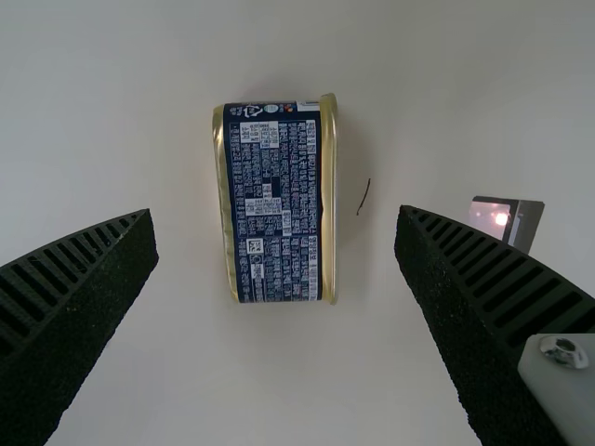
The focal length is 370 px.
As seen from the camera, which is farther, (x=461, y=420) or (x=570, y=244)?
(x=461, y=420)

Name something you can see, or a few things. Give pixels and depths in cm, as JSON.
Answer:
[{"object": "can", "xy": [277, 204], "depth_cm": 15.4}]

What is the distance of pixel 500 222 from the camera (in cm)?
23.2

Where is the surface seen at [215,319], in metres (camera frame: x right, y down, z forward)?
(-0.052, 0.060, 0.227)

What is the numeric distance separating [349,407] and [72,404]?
187 mm

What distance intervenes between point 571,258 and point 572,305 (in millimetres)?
219

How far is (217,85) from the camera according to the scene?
0.612 feet

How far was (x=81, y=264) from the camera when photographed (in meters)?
0.09

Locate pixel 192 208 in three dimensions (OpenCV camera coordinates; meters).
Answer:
(-0.059, -0.008, 0.205)

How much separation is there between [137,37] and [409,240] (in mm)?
160

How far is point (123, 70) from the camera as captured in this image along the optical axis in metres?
0.18

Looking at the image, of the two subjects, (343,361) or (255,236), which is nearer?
(255,236)

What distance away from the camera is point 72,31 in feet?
0.56

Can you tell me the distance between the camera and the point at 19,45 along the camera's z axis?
0.17 m

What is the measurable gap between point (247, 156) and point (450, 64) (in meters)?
0.13

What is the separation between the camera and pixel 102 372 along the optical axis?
0.23 meters

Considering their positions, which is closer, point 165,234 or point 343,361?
point 165,234

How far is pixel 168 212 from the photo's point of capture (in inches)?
8.02
